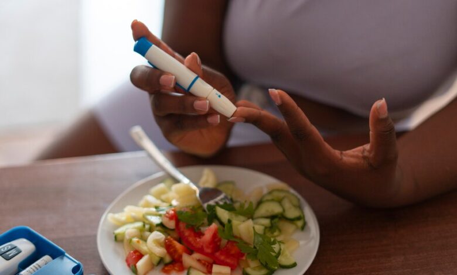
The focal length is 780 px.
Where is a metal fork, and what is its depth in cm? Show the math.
Position in the image: (176, 173)
Edge pixels: (130, 131), (222, 203)
Apparent size = √((222 − 130)² + (203 − 131)²) = 117 px
Real size ≈ 11.5 cm
Distance = focal length × real size ÷ apparent size = 780 × 11.5 ÷ 117 = 76.7 cm
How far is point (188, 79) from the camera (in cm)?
63.8
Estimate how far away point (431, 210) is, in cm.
71.4
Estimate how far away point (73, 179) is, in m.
0.781
